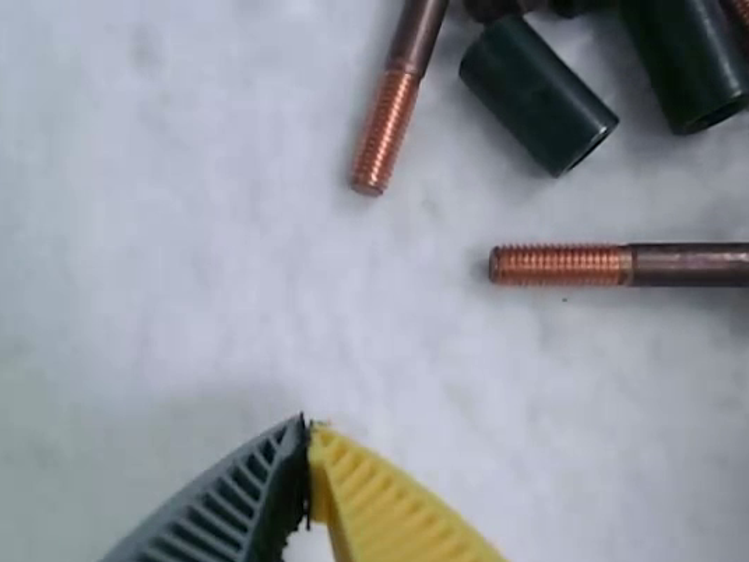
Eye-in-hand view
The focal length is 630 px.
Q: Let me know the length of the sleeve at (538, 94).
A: approx. 0.033 m
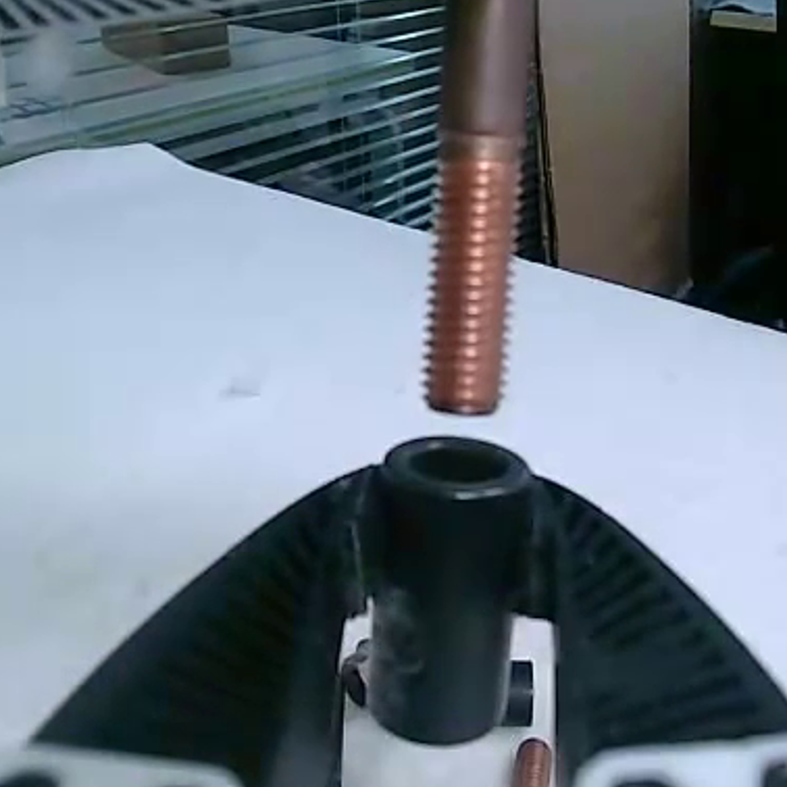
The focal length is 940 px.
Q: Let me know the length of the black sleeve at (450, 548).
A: approx. 0.042 m
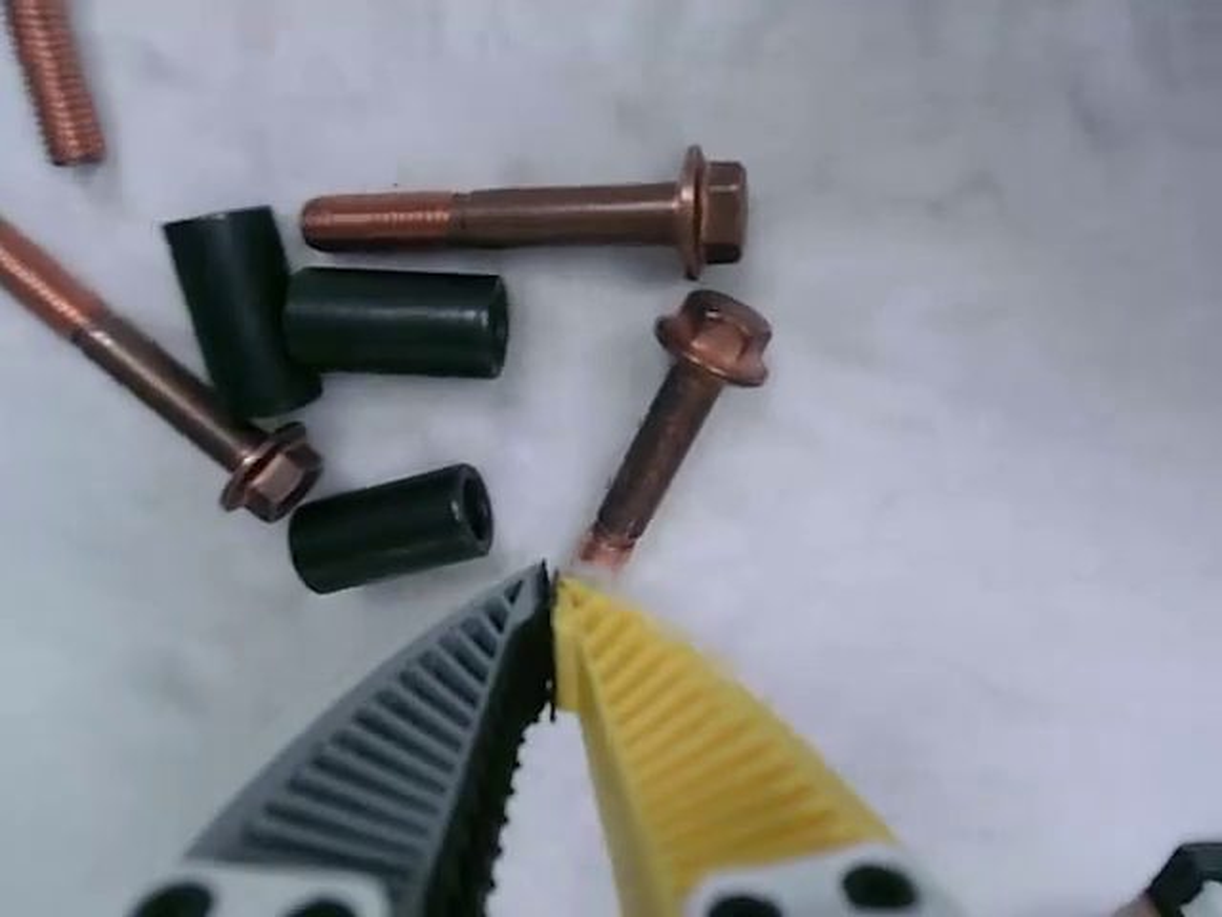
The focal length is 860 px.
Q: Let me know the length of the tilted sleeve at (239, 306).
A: approx. 0.033 m
